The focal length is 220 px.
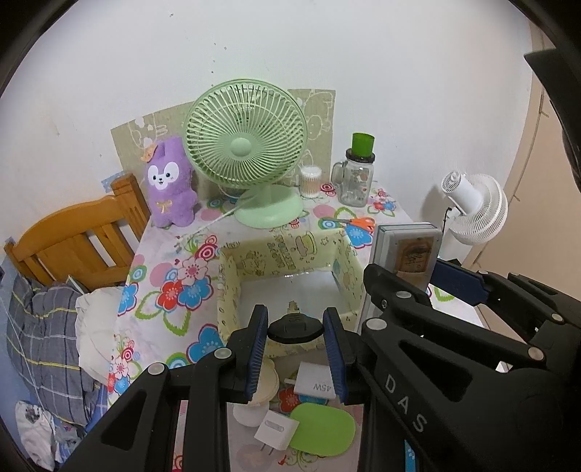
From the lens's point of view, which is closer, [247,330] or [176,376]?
[176,376]

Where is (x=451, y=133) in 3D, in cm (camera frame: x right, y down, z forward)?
(58.8, -45.0, 58.2)

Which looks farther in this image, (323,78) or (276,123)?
(323,78)

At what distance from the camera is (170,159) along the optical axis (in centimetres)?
44.3

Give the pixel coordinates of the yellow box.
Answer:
(232, 290)

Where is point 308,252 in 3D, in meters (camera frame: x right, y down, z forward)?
(0.025, -0.002, 0.368)

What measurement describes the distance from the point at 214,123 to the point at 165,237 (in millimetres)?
331

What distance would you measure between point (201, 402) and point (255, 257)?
30.8 centimetres

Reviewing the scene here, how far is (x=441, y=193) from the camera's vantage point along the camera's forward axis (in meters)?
0.790

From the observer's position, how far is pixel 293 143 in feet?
1.130

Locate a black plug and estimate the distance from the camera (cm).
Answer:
(295, 328), 11.8 cm

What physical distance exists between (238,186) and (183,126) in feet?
0.532

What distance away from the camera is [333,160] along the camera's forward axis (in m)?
0.612

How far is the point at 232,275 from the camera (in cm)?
34.1

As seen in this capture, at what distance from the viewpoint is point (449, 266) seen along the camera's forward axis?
0.117 metres

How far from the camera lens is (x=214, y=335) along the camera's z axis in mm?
331

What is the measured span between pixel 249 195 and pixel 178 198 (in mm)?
185

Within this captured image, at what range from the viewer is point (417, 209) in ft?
2.719

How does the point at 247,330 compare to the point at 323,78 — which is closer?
the point at 247,330
